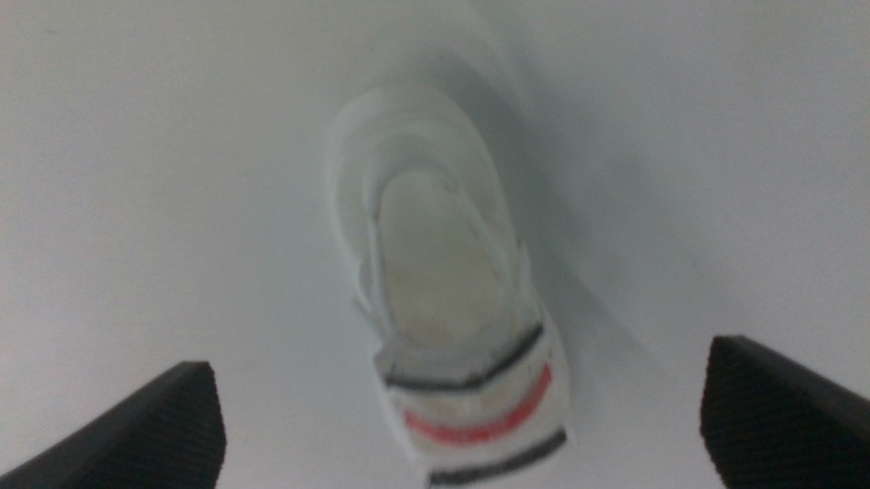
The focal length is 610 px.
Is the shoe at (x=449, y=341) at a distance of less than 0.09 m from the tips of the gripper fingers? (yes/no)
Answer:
Yes
